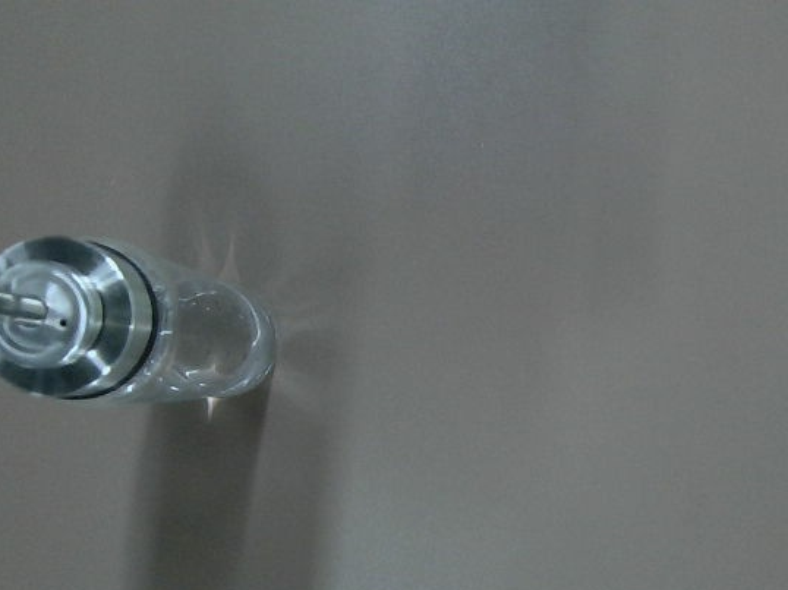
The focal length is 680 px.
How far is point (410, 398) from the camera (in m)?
0.379
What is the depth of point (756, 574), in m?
0.384
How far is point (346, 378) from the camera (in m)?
0.378
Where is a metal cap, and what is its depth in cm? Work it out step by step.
Pixel: (71, 300)
Opposite edges: (73, 240), (73, 397)
Size in pixels = 397 - 240 = 157 px
Real size ≈ 4.9 cm
Depth = focal length * real size / size in pixels = 680 * 4.9 / 157 = 21.2 cm
